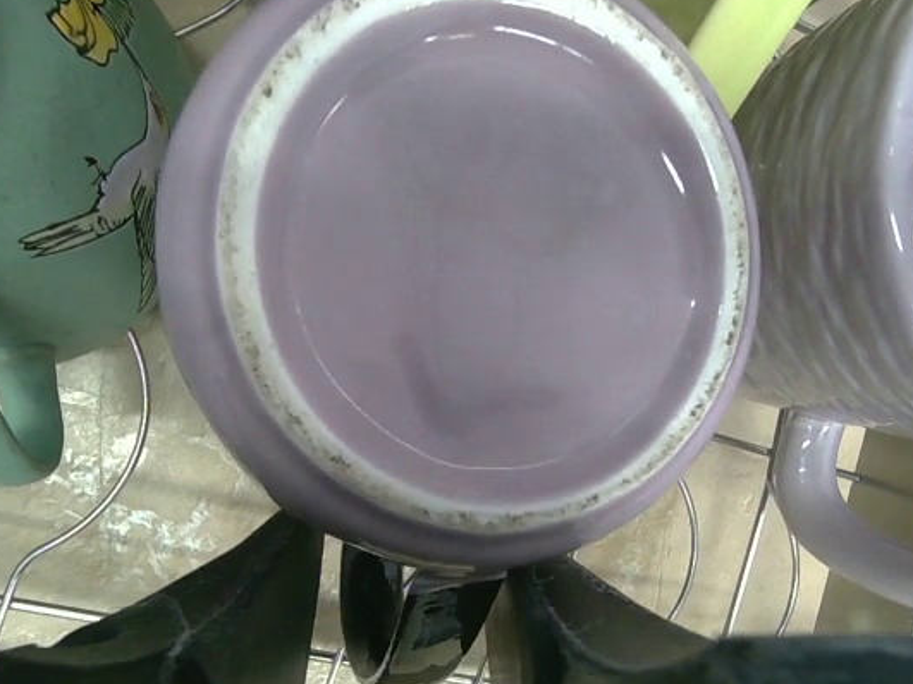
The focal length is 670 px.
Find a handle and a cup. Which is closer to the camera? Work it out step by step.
Handle: at (14, 447), depth ≈ 11.2 cm
Cup: at (458, 253), depth ≈ 8.2 cm
Comparison: 8.2 < 11.2
Answer: cup
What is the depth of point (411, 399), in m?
0.08
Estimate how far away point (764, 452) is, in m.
0.26
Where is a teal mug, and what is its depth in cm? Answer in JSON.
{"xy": [35, 90], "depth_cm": 9.4}
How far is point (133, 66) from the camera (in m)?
0.11
